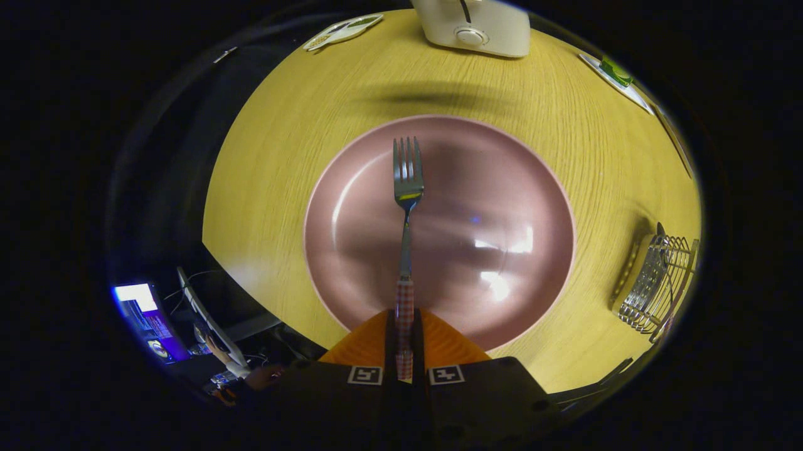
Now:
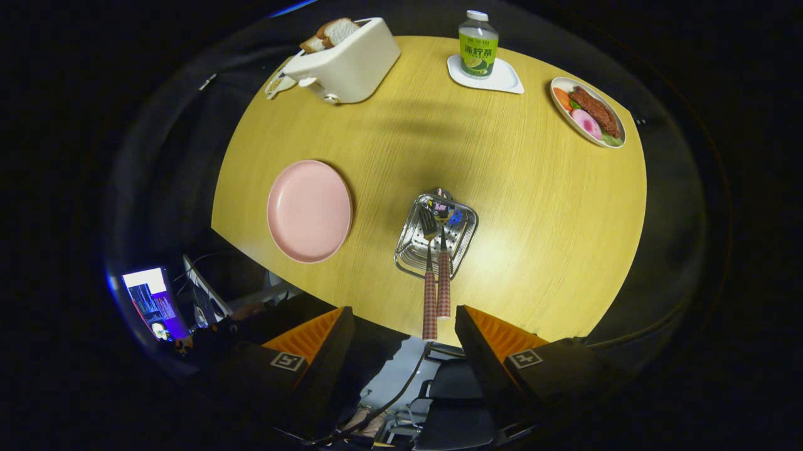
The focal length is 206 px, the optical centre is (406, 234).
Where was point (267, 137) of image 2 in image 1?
[307, 92]
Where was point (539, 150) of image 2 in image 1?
out of view
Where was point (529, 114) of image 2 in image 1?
out of view
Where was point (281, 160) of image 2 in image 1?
[340, 122]
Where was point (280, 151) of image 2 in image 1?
[336, 107]
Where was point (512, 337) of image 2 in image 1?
on the gripper
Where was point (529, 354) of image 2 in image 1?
on the gripper
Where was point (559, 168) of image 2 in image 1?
out of view
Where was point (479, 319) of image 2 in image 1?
on the gripper
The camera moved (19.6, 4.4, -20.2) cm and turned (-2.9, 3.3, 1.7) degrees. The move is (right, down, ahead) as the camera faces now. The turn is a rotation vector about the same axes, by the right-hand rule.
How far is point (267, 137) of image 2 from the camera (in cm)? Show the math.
Same point in image 1: (307, 92)
Lens distortion: too large to triangulate
Depth by eye ≈ 37.9 cm
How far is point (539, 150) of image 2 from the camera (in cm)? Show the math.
Same point in image 1: out of view, so can't triangulate
Depth by eye ≈ 25.9 cm
